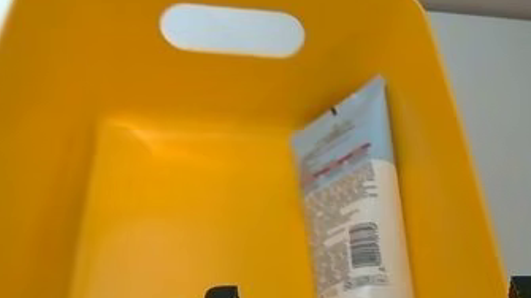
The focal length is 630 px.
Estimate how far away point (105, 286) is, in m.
0.326
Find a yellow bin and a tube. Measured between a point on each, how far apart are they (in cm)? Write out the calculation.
Yellow bin: at (127, 183), depth ≈ 36.4 cm
Tube: at (343, 151), depth ≈ 37.6 cm
Offset in the image plane ≈ 12.8 cm
Depth offset = 37.6 − 36.4 = 1.2 cm
Total distance = √(offset in the image plane² + depth offset²) = √(12.8² + 1.2²) = 12.9 cm
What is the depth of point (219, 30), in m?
0.450
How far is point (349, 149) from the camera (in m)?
0.373
